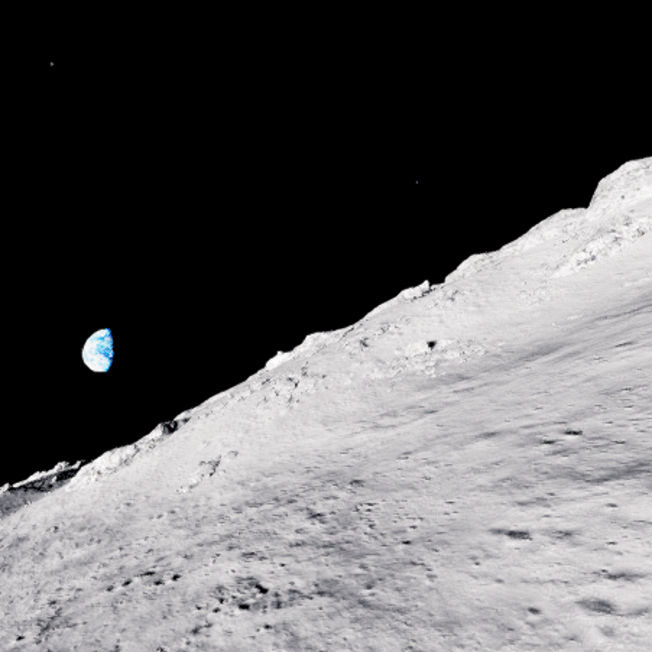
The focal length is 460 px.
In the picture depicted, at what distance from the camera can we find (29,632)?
22.2m

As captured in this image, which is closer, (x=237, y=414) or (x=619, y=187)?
(x=237, y=414)

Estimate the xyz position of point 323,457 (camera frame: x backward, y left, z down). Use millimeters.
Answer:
(-30172, 107, 8370)

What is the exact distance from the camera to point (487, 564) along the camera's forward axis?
41.4ft

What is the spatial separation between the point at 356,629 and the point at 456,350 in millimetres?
30589

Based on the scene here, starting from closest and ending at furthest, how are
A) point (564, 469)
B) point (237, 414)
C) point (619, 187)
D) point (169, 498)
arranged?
point (564, 469), point (169, 498), point (237, 414), point (619, 187)

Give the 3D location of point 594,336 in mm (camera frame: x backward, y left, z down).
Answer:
(-29541, -17607, 651)

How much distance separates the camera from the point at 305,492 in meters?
24.6

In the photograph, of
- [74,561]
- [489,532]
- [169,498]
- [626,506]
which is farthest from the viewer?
[169,498]

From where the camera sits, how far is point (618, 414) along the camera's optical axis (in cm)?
1739

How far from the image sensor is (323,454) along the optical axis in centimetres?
3089

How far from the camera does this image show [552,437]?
17878mm

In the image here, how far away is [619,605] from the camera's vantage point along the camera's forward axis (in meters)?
9.68

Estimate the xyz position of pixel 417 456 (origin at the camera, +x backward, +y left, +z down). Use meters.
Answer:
(-22.34, -4.41, 6.19)

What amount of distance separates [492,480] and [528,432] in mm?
3687

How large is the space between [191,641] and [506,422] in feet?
49.1

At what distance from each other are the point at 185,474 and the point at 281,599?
1116 inches

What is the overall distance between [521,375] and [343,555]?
17.3 m

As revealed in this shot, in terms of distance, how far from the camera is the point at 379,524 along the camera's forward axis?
17.2 meters

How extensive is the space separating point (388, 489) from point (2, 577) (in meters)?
31.0

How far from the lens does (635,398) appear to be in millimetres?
17892

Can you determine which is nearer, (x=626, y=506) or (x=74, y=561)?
(x=626, y=506)

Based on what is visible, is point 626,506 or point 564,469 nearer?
point 626,506
